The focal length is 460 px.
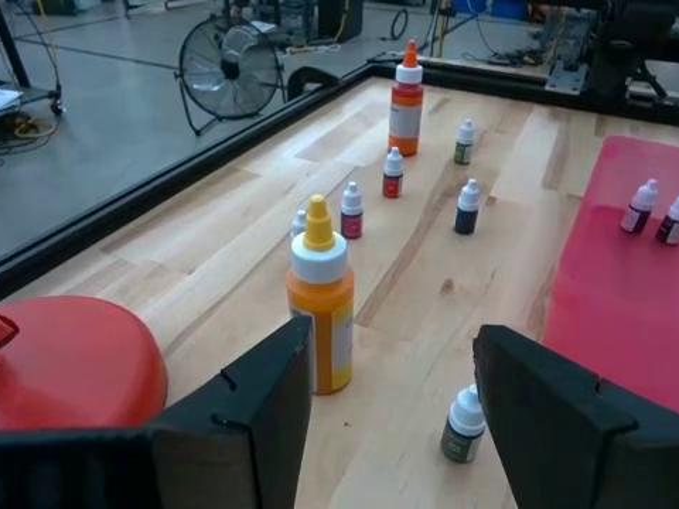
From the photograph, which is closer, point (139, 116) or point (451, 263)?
point (451, 263)

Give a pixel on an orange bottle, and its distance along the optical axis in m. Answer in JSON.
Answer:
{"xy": [324, 306], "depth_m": 0.229}

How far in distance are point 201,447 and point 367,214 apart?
390 mm

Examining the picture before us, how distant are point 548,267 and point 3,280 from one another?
0.418m

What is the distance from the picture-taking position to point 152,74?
2636 millimetres

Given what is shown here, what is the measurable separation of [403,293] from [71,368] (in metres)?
0.217

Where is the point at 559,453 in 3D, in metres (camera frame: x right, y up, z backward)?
(0.033, -0.030, -0.067)

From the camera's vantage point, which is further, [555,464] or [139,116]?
[139,116]

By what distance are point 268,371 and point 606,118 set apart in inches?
28.55

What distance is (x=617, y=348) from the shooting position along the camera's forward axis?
0.965 ft

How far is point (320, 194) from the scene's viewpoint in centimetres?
46.4

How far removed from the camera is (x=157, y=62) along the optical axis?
8.594 ft

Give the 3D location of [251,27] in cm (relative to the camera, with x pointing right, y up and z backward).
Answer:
(-32.0, 82.6, -167.9)

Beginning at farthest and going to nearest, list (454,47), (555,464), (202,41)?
(454,47)
(202,41)
(555,464)

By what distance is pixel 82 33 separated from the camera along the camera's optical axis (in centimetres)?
278.0

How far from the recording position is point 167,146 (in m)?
1.944

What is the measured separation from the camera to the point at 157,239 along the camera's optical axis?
398 millimetres

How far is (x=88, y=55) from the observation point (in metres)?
2.793
